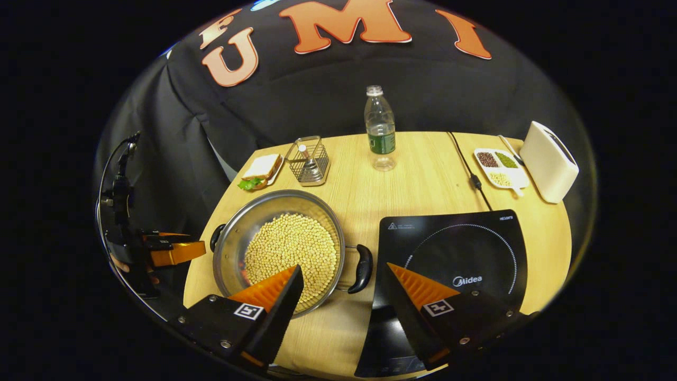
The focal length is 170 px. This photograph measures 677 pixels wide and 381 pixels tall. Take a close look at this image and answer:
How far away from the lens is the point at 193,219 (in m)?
0.750

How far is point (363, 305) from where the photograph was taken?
8.90 inches

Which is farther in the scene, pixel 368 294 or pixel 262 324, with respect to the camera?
pixel 368 294

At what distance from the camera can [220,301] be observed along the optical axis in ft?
0.211

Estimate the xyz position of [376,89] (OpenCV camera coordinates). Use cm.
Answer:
(7.9, -26.1, 26.4)

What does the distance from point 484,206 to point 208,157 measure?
1109mm

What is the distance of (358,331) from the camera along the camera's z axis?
19.6 cm

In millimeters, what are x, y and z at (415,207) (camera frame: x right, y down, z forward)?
(151, 0, 307)

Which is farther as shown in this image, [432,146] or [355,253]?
[432,146]

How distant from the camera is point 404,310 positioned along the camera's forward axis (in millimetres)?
84

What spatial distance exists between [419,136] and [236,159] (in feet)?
2.755

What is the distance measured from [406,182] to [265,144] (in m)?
0.638

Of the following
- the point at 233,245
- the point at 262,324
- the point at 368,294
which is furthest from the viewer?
the point at 233,245

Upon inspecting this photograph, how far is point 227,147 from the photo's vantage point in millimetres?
699

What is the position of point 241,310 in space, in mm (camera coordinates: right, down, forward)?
(-47, 59, 62)

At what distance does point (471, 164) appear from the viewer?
328mm

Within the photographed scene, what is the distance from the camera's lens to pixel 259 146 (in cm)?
70.8

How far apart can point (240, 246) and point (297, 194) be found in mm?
186

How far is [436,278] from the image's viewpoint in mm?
186

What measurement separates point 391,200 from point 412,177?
87 millimetres

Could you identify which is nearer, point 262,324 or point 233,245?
point 262,324

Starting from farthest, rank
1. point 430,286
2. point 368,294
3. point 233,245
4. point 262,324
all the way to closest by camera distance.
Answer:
point 233,245, point 368,294, point 430,286, point 262,324

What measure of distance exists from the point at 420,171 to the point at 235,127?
764 millimetres
